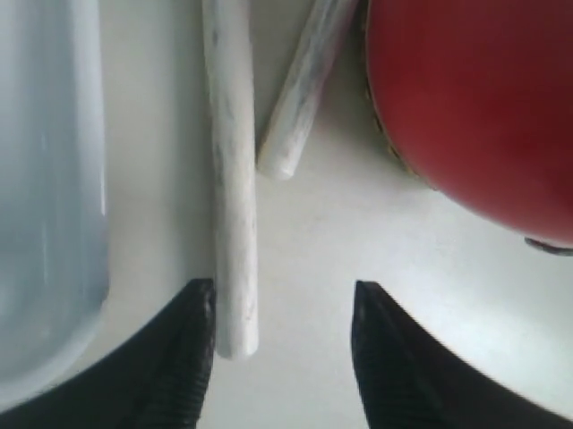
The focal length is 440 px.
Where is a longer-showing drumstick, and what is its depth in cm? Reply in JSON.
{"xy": [226, 17], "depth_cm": 13.4}
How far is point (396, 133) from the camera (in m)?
0.15
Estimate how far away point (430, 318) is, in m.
0.20
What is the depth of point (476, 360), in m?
0.21
